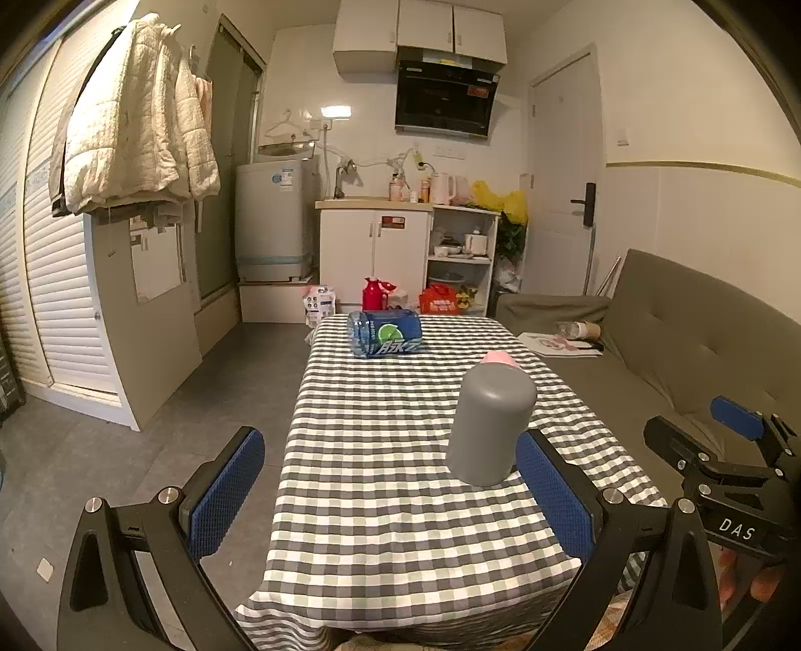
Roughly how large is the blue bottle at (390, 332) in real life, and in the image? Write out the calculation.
Real size ~ 11.6 cm
Endpoints: (349, 335), (421, 331)
Size in the image = sqrt((421 - 349)**2 + (335 - 331)**2) = 72 px
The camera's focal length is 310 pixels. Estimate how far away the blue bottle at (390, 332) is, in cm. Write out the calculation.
Distance = focal length * real size / size in the image = 310 * 11.6 / 72 = 49.9 cm
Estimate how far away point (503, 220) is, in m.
2.017
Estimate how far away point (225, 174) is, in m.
1.553
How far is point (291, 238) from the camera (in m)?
1.795
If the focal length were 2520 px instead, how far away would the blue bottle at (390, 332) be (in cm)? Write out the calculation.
Distance = focal length * real size / size in the image = 2520 * 11.6 / 72 = 406.0 cm
